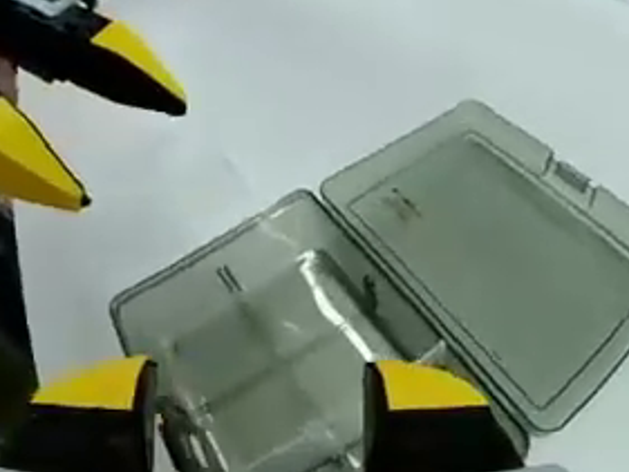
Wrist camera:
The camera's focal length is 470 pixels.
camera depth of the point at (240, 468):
158 mm
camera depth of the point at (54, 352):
259 mm
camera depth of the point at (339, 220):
226 mm
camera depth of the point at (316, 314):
246 mm
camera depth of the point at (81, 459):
69 mm
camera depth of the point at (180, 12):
509 mm
